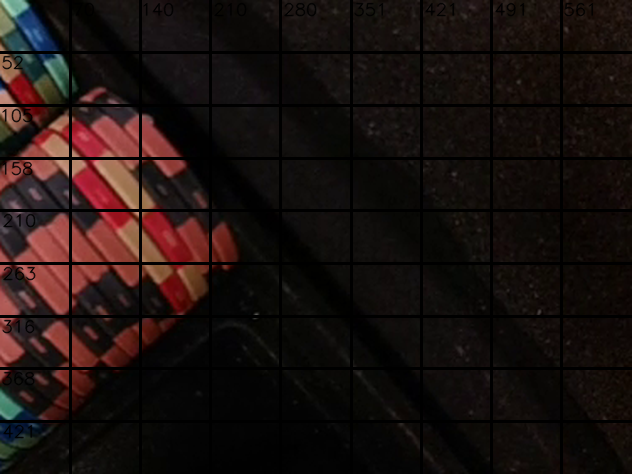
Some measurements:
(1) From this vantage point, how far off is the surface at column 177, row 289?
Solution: Roughly 0.083 m from the viewpoint.
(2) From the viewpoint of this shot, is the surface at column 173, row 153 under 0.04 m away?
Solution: no
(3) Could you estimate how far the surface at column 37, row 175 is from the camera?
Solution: 0.075 m, roughly.
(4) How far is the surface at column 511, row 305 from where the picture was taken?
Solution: Somewhere near 0.089 m.
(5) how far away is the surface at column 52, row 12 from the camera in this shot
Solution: I'd estimate 0.083 m.
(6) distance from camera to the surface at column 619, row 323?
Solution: I'd estimate 0.080 m.
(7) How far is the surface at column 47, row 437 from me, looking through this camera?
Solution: 0.088 m, roughly.
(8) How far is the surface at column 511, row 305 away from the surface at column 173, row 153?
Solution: That's roughly 0.057 m.
